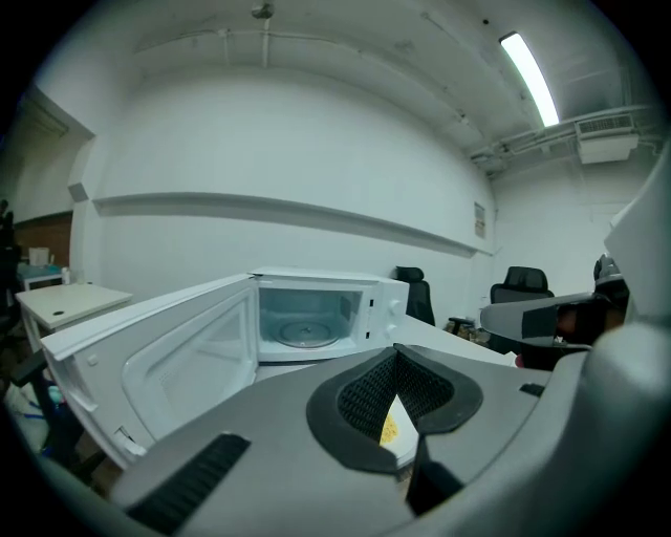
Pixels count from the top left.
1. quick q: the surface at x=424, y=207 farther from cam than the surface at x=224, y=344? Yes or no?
yes
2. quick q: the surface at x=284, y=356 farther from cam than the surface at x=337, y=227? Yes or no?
no
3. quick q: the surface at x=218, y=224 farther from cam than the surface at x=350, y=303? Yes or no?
yes
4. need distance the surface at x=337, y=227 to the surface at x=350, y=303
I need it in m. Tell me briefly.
Straight line: 1.036 meters.
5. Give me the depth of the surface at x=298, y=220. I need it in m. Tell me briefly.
1.326 meters.
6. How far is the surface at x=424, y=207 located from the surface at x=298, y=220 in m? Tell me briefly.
Roughly 1.381 meters.
